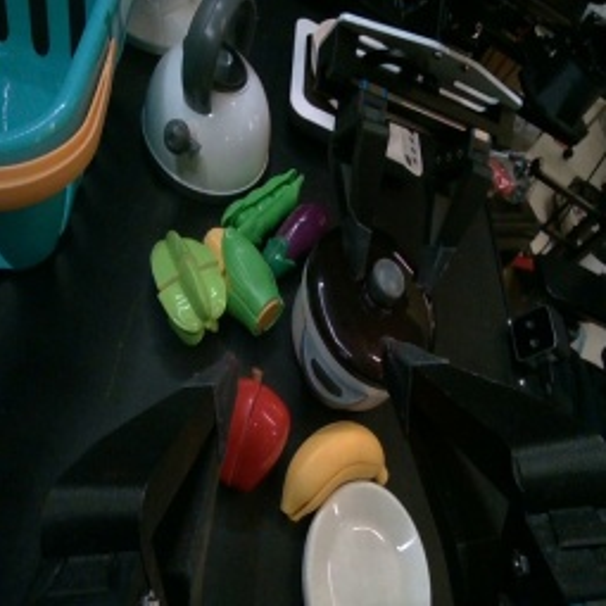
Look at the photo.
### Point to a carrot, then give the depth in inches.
This image doesn't seem to have a carrot in it.

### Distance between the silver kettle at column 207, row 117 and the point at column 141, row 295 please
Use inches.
About 4.5 in

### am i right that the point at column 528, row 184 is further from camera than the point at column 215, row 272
Yes

